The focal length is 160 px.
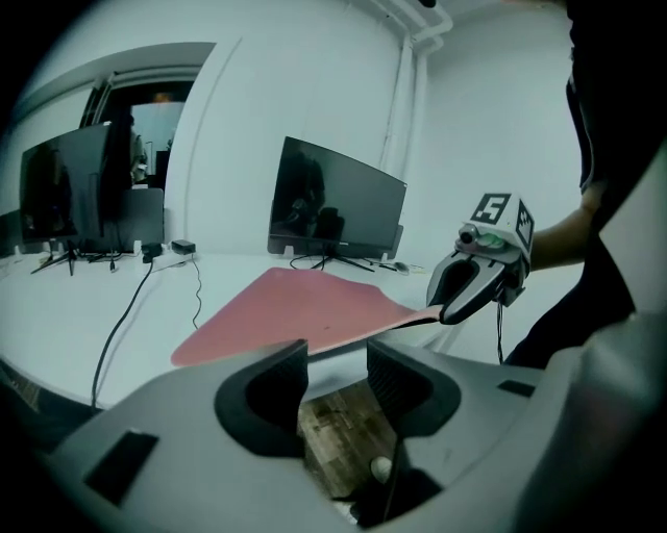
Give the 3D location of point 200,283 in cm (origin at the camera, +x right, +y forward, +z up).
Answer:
(-36.5, 34.8, -5.2)

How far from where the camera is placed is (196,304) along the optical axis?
0.899 ft

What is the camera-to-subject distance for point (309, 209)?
0.566m

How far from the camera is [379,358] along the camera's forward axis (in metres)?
0.079

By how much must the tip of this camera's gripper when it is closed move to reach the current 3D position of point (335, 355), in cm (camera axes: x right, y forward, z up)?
(-0.9, 13.5, -10.1)

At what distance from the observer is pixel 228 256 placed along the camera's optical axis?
57.4 centimetres

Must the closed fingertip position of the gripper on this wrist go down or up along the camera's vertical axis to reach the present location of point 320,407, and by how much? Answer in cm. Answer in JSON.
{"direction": "down", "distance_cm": 76.8}

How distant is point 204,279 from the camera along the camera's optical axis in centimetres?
37.5

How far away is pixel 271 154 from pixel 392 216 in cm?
65.1

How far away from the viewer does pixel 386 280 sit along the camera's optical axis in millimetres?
665

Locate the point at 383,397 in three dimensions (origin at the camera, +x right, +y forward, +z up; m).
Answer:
(0.026, 0.071, -0.074)

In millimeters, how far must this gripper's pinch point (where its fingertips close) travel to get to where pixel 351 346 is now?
190

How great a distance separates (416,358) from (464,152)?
130.8 cm

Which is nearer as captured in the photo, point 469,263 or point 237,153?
point 469,263

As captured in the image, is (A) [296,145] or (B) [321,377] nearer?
(B) [321,377]

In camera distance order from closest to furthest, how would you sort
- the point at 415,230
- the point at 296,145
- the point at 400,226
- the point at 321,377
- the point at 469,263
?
the point at 469,263 < the point at 321,377 < the point at 296,145 < the point at 400,226 < the point at 415,230

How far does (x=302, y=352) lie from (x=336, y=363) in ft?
0.605

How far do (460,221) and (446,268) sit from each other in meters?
0.932

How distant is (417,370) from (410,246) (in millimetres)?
1242

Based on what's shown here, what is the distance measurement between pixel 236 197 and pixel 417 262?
47.33 inches

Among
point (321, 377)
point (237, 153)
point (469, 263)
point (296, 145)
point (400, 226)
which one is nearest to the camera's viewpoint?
point (469, 263)

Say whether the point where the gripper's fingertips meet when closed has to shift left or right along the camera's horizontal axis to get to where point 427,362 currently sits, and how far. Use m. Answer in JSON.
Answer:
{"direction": "right", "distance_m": 0.030}

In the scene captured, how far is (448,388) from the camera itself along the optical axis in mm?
35

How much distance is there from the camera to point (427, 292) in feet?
0.672

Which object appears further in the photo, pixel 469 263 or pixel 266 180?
pixel 266 180

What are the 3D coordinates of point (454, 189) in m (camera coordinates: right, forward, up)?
(0.783, 0.835, 0.492)

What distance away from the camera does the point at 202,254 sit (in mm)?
531
